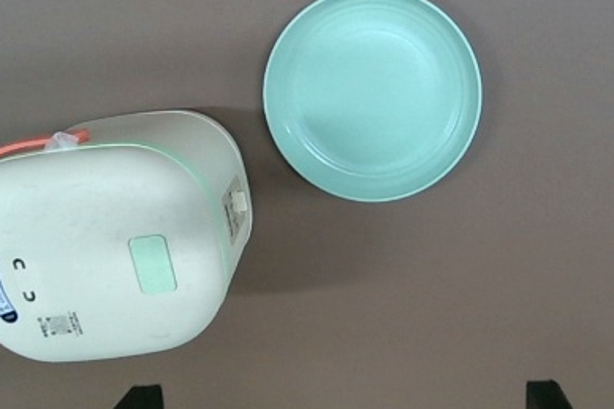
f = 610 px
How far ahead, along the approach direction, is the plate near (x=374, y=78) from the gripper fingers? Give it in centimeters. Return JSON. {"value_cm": 42.7}
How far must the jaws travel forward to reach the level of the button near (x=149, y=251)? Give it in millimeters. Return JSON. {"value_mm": 267}
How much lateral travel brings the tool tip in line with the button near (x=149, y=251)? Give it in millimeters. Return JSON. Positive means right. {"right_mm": -160}
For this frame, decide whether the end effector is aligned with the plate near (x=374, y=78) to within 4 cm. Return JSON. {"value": false}
